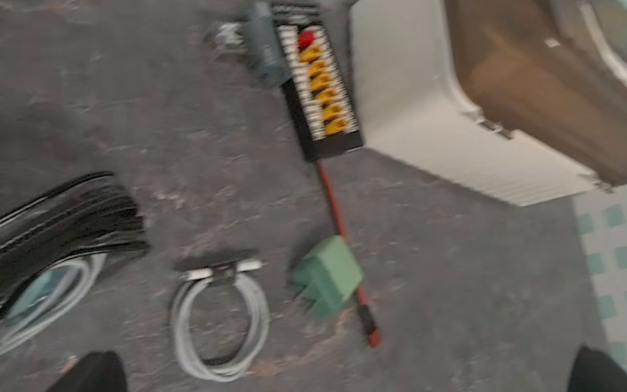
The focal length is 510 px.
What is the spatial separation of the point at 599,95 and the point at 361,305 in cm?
26.6

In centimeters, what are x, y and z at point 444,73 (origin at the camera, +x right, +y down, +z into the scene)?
(11.0, -9.6, 41.1)

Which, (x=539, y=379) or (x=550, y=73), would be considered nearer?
(x=550, y=73)

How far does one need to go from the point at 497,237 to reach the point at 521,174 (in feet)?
0.333

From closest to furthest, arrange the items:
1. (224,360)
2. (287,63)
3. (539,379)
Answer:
(224,360) → (287,63) → (539,379)

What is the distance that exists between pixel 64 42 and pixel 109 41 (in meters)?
0.031

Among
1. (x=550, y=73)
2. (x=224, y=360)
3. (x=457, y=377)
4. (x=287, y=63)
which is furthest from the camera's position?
(x=457, y=377)

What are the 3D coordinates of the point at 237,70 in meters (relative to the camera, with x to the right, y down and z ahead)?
(-0.063, -0.103, 0.434)

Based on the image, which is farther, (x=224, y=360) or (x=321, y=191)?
(x=321, y=191)

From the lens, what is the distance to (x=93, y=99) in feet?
1.141

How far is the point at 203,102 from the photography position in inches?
15.91

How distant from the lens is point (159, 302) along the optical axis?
0.349m

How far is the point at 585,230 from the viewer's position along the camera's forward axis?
84.7cm

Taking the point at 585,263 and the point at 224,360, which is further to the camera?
the point at 585,263

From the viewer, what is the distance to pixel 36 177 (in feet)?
1.037

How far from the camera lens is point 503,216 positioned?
0.665 m

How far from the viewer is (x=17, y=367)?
295mm

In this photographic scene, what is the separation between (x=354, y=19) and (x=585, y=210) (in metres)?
0.553

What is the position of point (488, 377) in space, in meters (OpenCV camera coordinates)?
(0.179, 0.165, 0.551)

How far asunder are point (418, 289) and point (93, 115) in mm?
328

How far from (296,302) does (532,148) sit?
265 millimetres

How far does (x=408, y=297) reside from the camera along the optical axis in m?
0.503

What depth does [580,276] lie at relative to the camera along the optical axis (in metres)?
0.759
